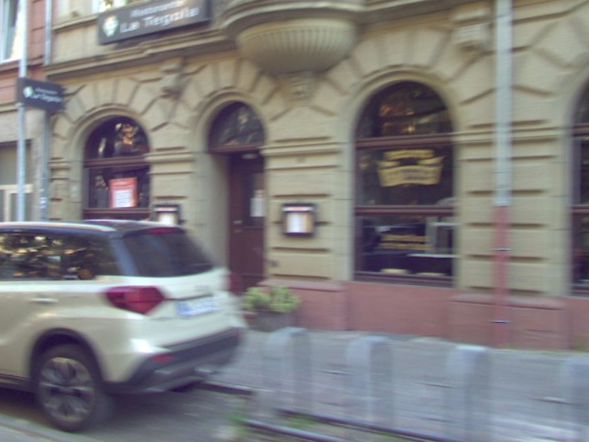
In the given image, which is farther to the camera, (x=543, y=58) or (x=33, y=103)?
(x=33, y=103)

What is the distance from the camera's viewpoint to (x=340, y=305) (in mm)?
9893

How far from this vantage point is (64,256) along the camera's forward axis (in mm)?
5523

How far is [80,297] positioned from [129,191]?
299 inches

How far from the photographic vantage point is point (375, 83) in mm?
9832

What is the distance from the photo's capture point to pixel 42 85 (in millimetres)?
12225

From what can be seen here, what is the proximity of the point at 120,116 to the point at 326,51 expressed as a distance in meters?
4.41

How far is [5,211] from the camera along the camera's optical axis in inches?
550

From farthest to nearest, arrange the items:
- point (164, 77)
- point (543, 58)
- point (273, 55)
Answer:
point (164, 77), point (273, 55), point (543, 58)

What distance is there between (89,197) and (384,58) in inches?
255

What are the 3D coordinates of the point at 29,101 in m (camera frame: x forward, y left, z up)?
(12.08, 4.70, 2.08)

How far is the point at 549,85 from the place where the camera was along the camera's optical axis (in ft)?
28.4

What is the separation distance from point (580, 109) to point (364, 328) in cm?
364

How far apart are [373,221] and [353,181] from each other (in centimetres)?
146

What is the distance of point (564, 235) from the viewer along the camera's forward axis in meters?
8.72

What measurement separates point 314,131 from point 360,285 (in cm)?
215

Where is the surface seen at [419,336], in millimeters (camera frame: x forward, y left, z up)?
(9529, -1528, -1424)

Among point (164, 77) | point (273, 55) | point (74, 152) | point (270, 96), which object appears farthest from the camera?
point (74, 152)

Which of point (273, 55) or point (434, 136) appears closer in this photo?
point (273, 55)

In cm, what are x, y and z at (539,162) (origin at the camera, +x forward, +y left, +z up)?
(873, -270, 65)

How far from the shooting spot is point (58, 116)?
12898 mm

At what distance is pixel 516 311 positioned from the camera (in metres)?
8.75

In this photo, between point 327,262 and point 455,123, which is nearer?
point 327,262
